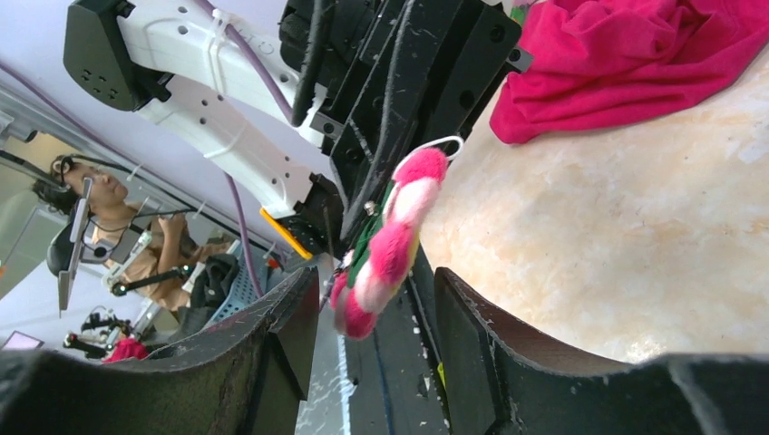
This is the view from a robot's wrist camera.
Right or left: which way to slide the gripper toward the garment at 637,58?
Right
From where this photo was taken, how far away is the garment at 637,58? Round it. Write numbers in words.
Thirty-one centimetres
